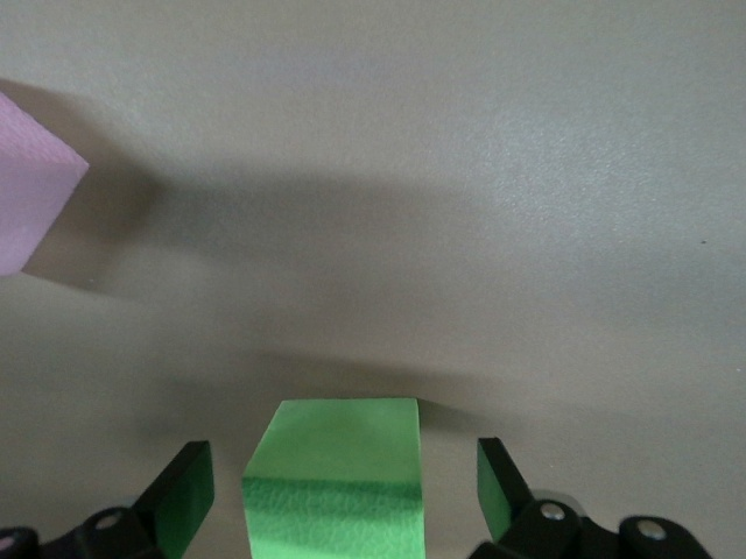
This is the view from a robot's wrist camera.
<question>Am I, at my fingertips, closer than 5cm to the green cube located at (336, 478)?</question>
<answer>yes</answer>
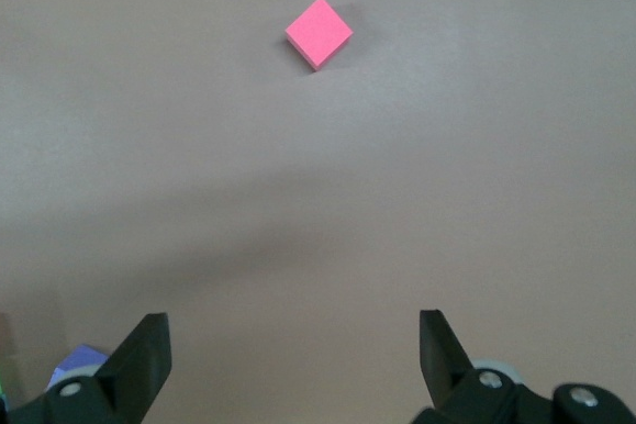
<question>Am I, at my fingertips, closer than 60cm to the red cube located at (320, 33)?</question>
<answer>yes</answer>
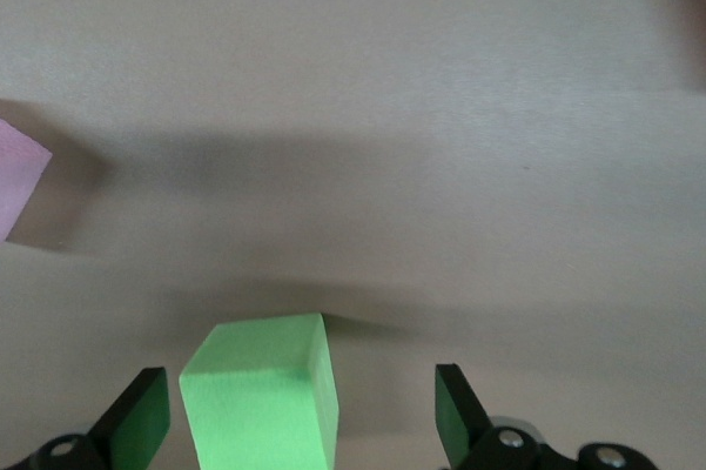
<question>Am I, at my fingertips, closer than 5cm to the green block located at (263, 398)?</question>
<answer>yes</answer>
